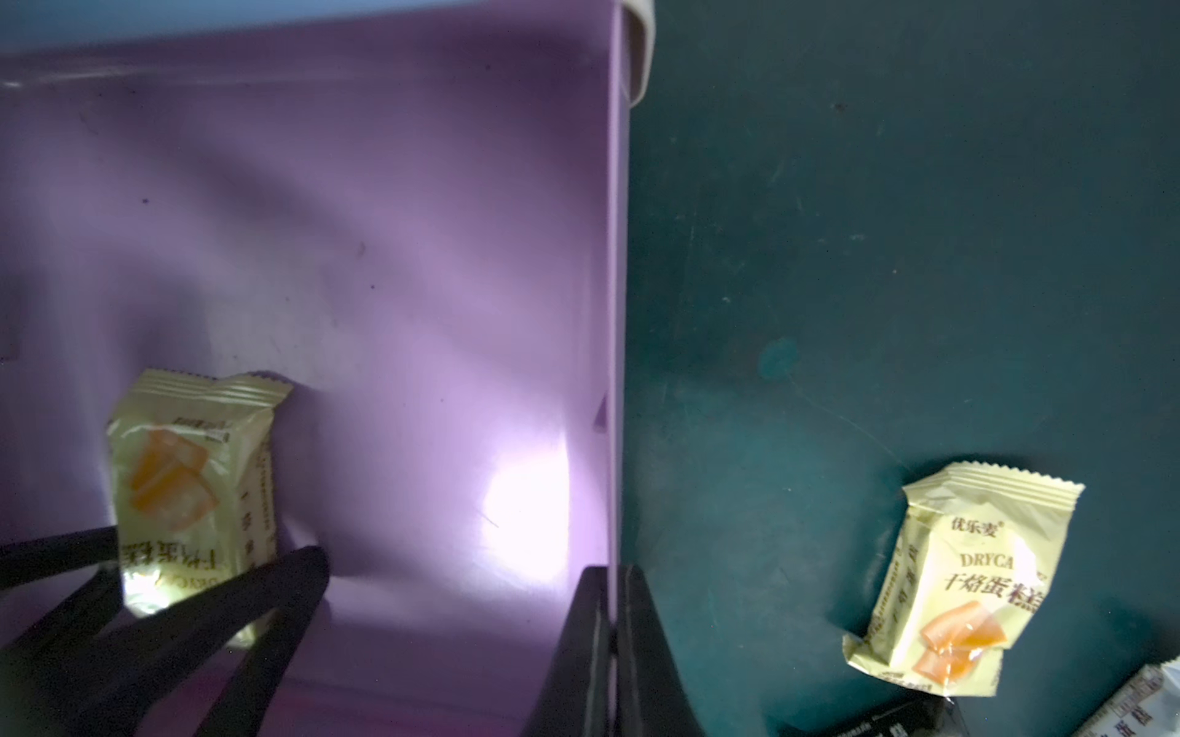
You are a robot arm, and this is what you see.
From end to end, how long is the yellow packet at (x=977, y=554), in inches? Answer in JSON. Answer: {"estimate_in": 3.1}
